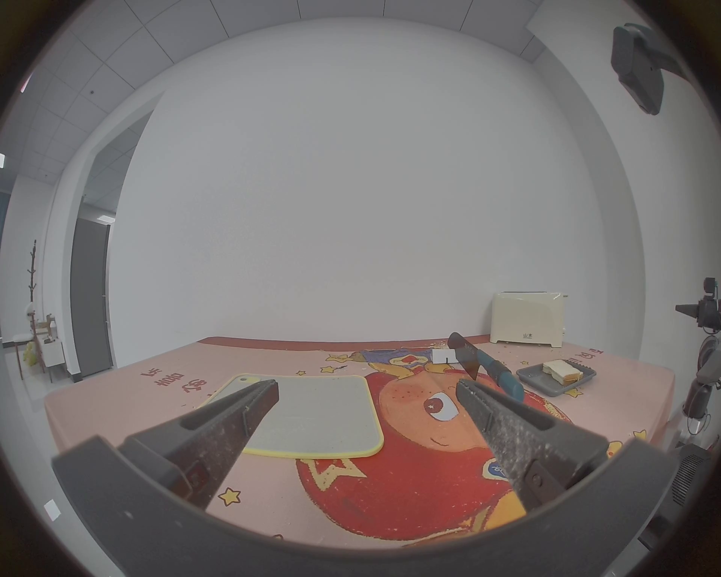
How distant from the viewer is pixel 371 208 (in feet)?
2.105

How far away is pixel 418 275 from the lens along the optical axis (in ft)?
2.095

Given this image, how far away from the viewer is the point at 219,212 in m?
0.639

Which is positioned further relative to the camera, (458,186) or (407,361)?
(458,186)

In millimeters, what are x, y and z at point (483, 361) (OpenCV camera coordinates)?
(210, 126, 286)

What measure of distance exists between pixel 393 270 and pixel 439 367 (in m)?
0.342

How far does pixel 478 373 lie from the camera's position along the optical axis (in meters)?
0.349

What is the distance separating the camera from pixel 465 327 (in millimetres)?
638

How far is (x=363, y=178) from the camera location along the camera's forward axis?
0.643m

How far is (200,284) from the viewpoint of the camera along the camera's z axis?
631mm

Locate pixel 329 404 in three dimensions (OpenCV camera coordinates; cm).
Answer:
(-4.7, 17.8, 27.1)

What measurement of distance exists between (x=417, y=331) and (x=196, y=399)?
24.08 inches

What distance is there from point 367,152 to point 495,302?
694 mm

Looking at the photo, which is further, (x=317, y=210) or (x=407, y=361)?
(x=317, y=210)

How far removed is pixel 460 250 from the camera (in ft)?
2.106

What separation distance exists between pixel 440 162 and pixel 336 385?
816 millimetres

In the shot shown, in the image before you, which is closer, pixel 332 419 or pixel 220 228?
pixel 332 419

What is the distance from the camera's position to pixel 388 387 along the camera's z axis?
0.327 meters

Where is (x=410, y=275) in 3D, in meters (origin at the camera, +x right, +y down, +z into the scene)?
(0.170, -0.042, 0.638)

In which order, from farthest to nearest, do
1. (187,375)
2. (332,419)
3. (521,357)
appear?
(521,357) → (187,375) → (332,419)

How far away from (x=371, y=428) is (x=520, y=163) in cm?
112.8

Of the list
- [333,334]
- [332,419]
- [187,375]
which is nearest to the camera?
[332,419]

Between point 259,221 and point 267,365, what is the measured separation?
1.639 feet
